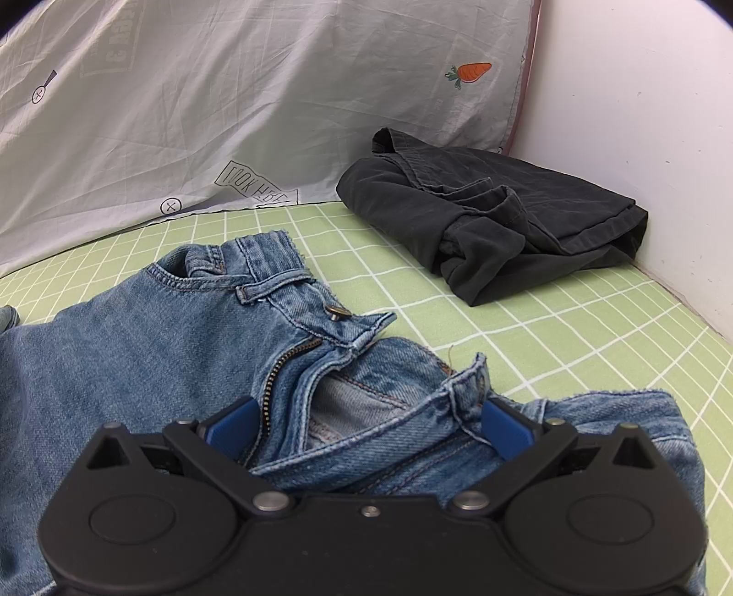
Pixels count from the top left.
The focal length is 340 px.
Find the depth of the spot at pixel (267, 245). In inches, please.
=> approx. 9.4 in
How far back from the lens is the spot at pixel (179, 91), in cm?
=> approx. 31.0 cm
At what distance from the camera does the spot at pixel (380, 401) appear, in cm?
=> approx. 14.0 cm
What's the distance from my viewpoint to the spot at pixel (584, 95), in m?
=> approx. 0.340 m
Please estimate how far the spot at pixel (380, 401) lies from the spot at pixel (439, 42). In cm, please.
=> approx. 45.4 cm
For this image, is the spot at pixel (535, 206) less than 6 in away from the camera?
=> no
